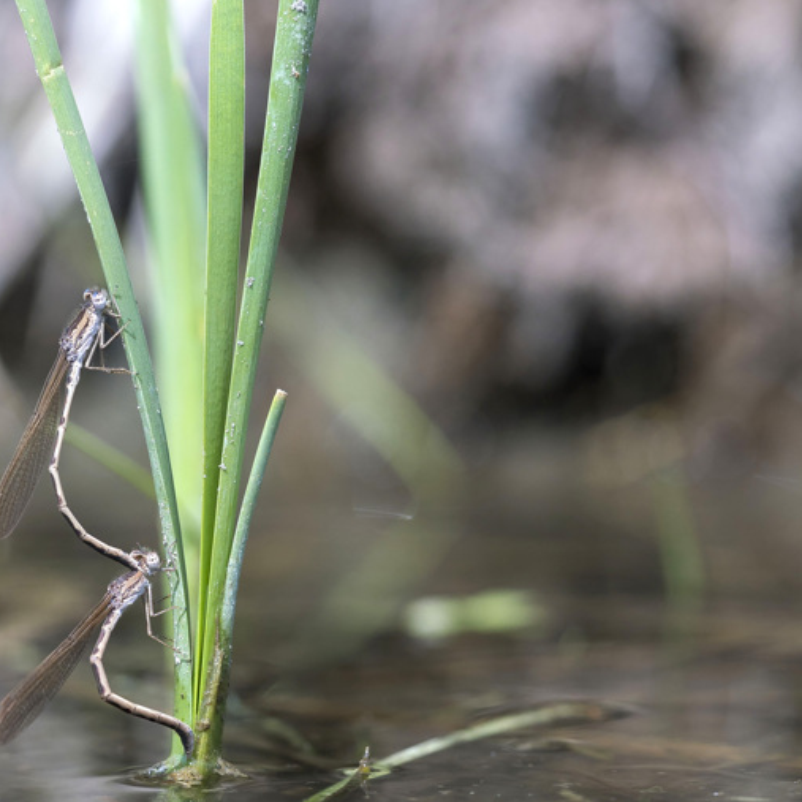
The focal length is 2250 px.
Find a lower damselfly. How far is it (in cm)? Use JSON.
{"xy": [81, 646], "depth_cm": 24.7}
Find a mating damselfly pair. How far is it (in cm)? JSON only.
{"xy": [15, 505], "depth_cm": 26.7}
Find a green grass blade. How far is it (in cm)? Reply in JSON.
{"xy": [222, 234], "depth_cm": 23.2}
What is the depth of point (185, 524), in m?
0.244
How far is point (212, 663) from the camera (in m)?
0.238
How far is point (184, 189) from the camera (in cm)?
24.8
